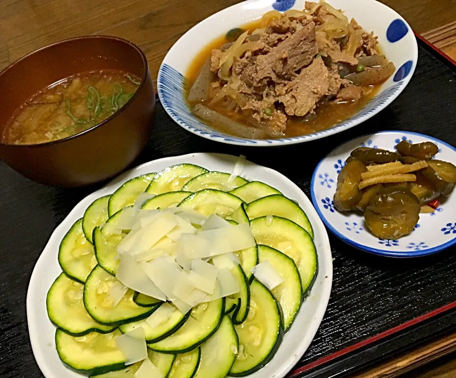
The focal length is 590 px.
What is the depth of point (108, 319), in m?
0.40
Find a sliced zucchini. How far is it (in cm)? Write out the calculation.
Location: (288, 285)
Edge pixels: (273, 248), (292, 322)
Size in the image = sqrt((292 - 273)^2 + (322 - 248)^2) = 76 px
Physical size ≈ 5.3 cm
Depth = focal length * physical size / size in the image = 590 * 5.3 / 76 = 41.1 cm
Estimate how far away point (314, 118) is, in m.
0.53
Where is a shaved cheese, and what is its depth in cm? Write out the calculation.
Location: (137, 278)
Edge pixels: (119, 263), (165, 300)
Size in the image = sqrt((165 - 119)^2 + (300 - 263)^2) = 59 px
Physical size ≈ 4.1 cm
Depth = focal length * physical size / size in the image = 590 * 4.1 / 59 = 41.0 cm
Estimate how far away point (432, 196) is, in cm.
45.7
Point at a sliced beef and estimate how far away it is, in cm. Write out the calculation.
Location: (288, 55)
Edge pixels: (255, 81), (315, 34)
Size in the image = sqrt((315 - 255)^2 + (81 - 34)^2) = 76 px
Physical size ≈ 6.9 cm
Depth = focal length * physical size / size in the image = 590 * 6.9 / 76 = 53.6 cm
